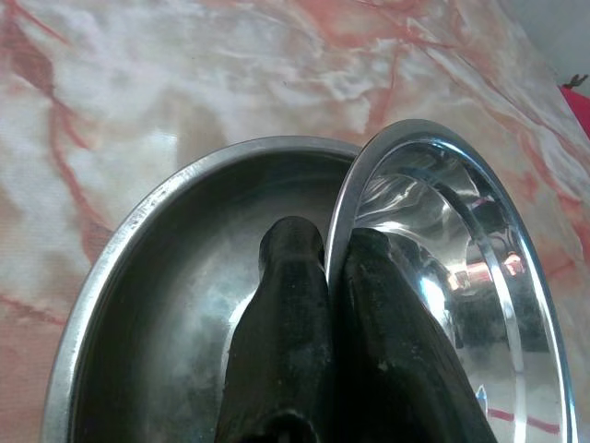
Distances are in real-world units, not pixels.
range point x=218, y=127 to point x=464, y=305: 14.1 cm
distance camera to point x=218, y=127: 18.1 cm
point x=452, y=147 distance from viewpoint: 13.2 cm
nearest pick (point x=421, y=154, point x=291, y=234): Point x=291, y=234
